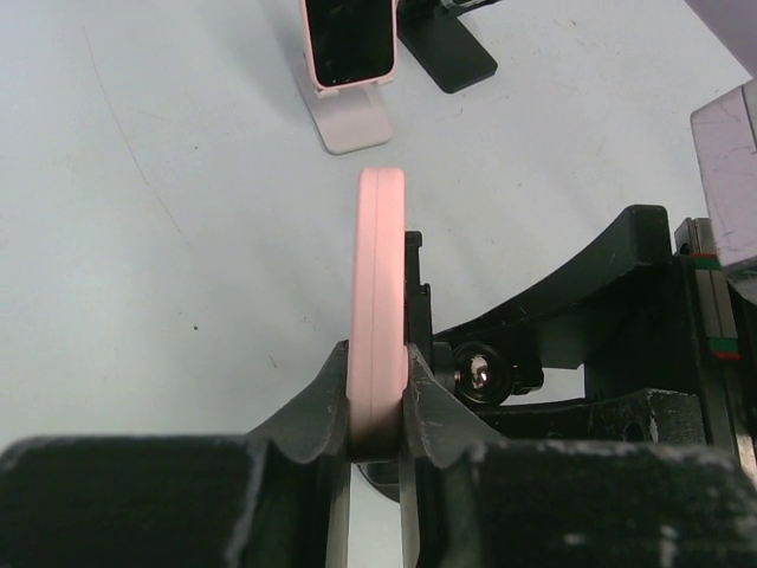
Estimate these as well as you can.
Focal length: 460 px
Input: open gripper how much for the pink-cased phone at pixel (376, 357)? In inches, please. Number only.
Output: 0.5
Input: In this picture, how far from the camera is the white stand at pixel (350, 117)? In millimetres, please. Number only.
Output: 430
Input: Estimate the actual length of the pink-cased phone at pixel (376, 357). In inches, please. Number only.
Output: 2.8
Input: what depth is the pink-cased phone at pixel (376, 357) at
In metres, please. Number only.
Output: 0.106
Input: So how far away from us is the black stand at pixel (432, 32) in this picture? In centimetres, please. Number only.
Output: 48.5
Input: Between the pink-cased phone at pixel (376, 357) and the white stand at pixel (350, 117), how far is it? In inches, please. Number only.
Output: 14.5
